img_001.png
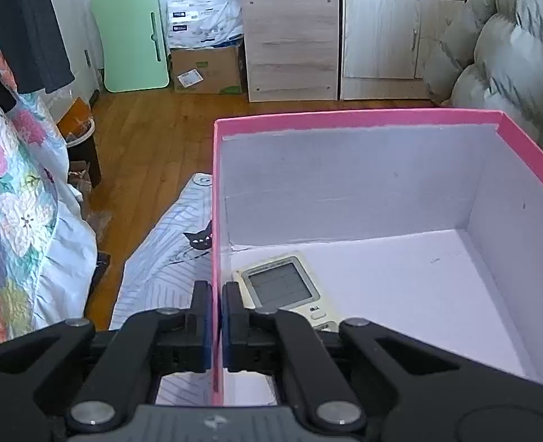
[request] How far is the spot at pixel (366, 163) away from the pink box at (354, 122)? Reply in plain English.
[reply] The spot at pixel (366, 163) and the pink box at (354, 122) sit about 1.3 inches from each other.
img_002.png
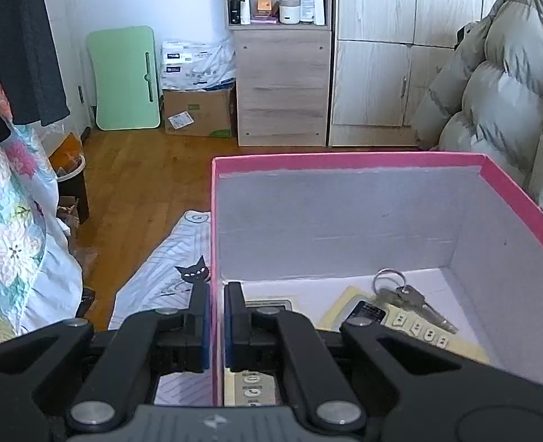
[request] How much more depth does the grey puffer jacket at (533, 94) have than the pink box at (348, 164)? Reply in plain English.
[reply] The range offset of the grey puffer jacket at (533, 94) beyond the pink box at (348, 164) is 22.2 inches.
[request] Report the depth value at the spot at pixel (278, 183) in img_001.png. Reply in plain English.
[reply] The distance between the lens and the spot at pixel (278, 183) in img_001.png is 10.9 inches.
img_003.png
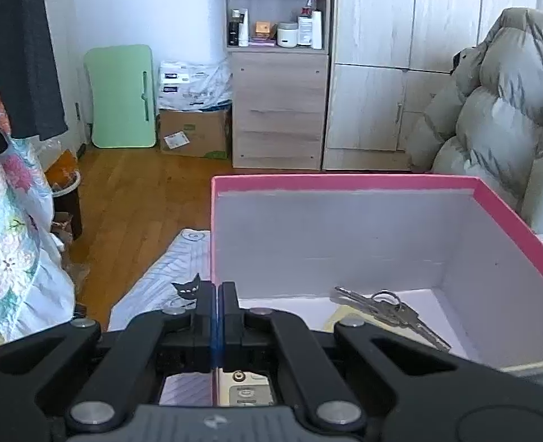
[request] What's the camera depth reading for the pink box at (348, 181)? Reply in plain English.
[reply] The camera depth at the pink box at (348, 181) is 11.1 inches.
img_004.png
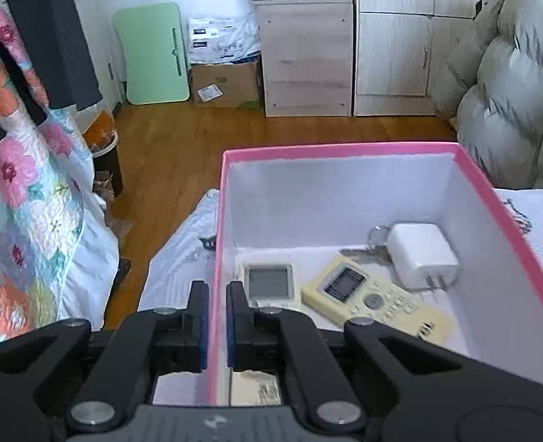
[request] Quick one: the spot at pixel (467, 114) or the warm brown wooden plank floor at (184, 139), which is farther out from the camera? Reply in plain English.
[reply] When the warm brown wooden plank floor at (184, 139) and the spot at pixel (467, 114) are compared by camera distance, the farther is the warm brown wooden plank floor at (184, 139).
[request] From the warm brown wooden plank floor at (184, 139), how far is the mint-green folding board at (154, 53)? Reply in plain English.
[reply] From the warm brown wooden plank floor at (184, 139) to the mint-green folding board at (154, 53) it is 23.8 inches.
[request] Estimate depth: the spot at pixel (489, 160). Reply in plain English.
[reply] The depth of the spot at pixel (489, 160) is 40.1 inches.
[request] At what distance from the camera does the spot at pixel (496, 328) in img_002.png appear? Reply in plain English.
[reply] Measured from the camera, the spot at pixel (496, 328) in img_002.png is 10.7 inches away.
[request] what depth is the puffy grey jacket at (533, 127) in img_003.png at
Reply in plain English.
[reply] From the lens, the puffy grey jacket at (533, 127) in img_003.png is about 33.8 inches away.
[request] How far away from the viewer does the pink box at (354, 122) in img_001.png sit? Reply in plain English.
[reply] The pink box at (354, 122) in img_001.png appears at a camera distance of 10.0 inches.
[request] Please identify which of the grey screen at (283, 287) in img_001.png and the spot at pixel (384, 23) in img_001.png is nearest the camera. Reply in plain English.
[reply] In the depth comparison of the grey screen at (283, 287) in img_001.png and the spot at pixel (384, 23) in img_001.png, the closer one is the grey screen at (283, 287) in img_001.png.
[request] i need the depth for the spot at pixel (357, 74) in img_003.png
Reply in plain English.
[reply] The z-distance from the camera to the spot at pixel (357, 74) in img_003.png is 73.4 inches.
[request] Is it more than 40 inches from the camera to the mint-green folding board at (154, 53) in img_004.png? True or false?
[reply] True.
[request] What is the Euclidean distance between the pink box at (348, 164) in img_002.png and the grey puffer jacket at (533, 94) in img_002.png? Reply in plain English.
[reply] Between the pink box at (348, 164) in img_002.png and the grey puffer jacket at (533, 94) in img_002.png, the distance is 33.7 inches.
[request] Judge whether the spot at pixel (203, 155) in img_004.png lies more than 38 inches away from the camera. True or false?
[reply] True.
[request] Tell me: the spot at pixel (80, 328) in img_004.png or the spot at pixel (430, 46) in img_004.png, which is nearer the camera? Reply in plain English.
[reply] Out of the spot at pixel (80, 328) in img_004.png and the spot at pixel (430, 46) in img_004.png, closest to the camera is the spot at pixel (80, 328) in img_004.png.
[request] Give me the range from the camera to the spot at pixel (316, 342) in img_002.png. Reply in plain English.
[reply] From where the picture was taken, the spot at pixel (316, 342) in img_002.png is about 3.4 inches away.
